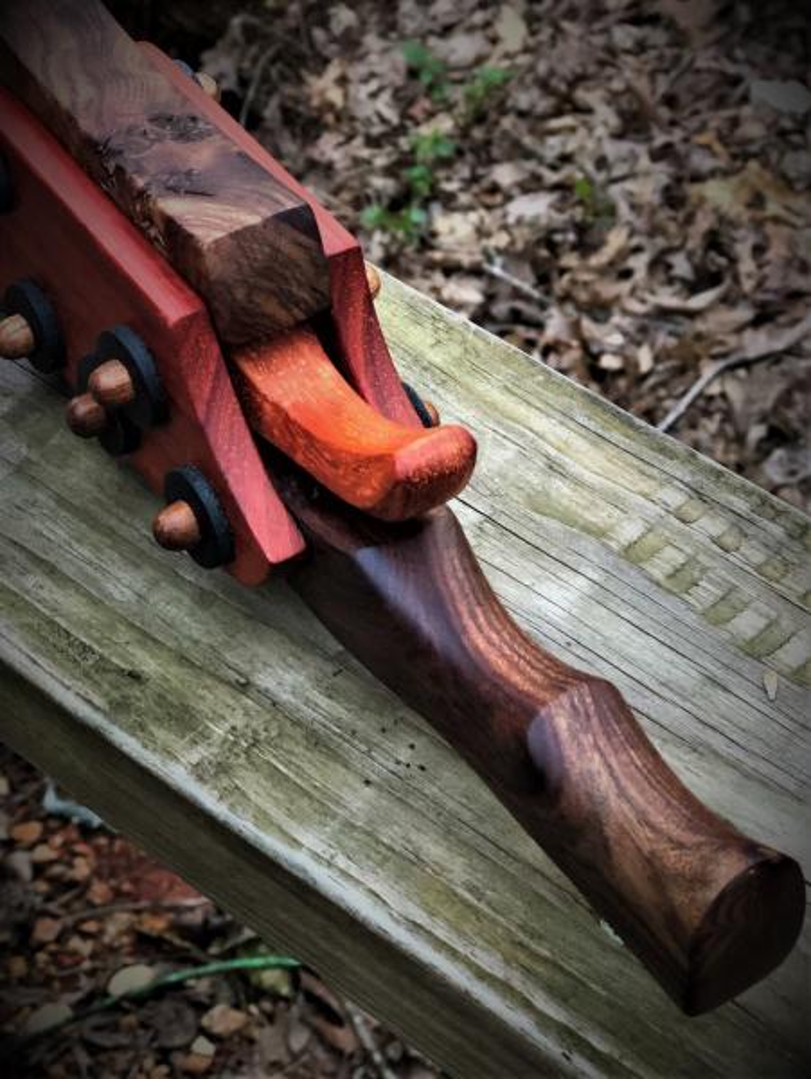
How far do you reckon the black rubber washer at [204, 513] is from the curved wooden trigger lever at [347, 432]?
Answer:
50 mm or so.
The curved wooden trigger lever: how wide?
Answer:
Something like 22 mm.
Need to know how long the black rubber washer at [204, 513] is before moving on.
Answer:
About 27 mm, I think.
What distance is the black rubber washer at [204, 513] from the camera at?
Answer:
The camera is 519 mm from the black rubber washer at [204, 513].
